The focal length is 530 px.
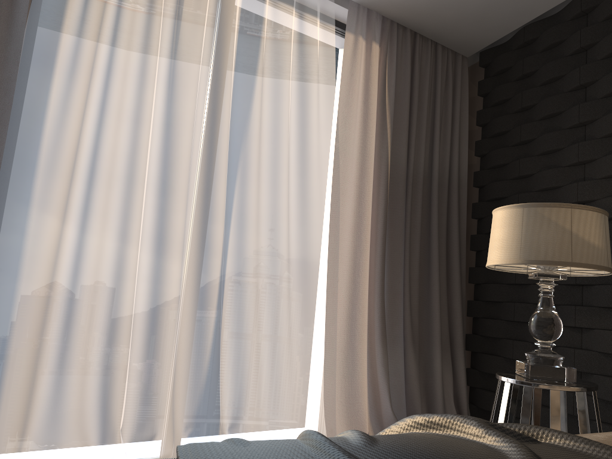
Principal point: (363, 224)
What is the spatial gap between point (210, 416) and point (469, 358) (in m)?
1.61

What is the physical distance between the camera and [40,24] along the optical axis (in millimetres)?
2046

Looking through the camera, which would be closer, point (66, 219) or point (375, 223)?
point (66, 219)

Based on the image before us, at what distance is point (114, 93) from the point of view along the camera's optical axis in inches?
85.7

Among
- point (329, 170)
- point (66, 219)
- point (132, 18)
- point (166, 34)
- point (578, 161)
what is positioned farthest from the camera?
point (329, 170)

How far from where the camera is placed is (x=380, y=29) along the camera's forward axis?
10.3ft

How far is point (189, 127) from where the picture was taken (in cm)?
233

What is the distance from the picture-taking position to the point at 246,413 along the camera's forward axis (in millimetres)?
2435

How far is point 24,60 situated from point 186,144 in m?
0.66

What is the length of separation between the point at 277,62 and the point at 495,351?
6.42ft

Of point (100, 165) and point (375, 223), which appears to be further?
point (375, 223)

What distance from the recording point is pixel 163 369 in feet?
7.19

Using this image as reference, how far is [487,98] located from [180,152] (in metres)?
1.94

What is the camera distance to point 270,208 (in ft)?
8.56

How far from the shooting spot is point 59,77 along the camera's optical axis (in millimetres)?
2095

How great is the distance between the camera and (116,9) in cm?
226

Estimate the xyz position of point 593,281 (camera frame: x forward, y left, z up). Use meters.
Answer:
(2.42, -1.06, -0.26)

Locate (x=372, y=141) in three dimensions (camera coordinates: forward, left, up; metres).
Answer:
(2.92, -0.05, 0.46)

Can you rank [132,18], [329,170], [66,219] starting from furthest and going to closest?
[329,170], [132,18], [66,219]

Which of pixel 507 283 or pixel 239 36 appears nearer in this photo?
pixel 239 36

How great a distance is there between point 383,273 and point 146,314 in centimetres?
119

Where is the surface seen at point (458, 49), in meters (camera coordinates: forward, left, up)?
(3.42, -0.62, 1.13)

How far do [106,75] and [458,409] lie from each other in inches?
98.6
